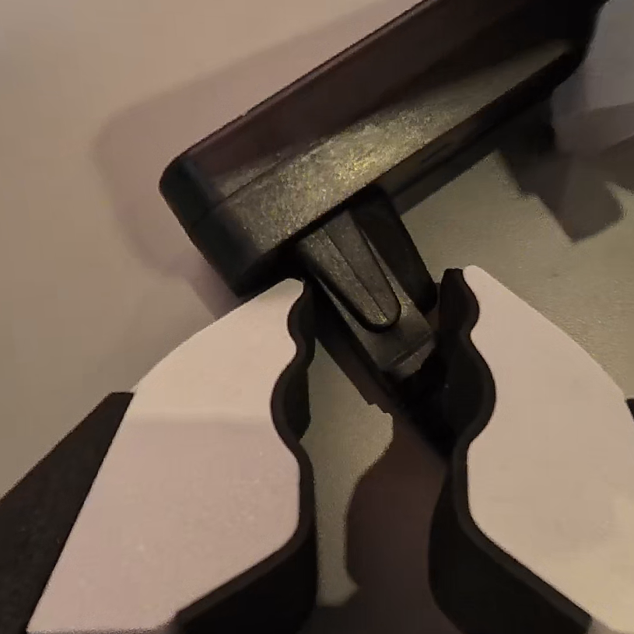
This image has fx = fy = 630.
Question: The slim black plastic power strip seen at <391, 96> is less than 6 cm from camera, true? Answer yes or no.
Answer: no

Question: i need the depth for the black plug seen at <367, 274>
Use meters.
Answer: 0.122 m

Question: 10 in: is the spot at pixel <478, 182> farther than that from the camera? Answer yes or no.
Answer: no

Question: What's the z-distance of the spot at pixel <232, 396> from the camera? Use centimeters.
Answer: 9.5 cm

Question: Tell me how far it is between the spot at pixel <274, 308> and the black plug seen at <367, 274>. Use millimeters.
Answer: 20 mm

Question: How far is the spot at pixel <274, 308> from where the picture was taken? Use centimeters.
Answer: 11.5 cm

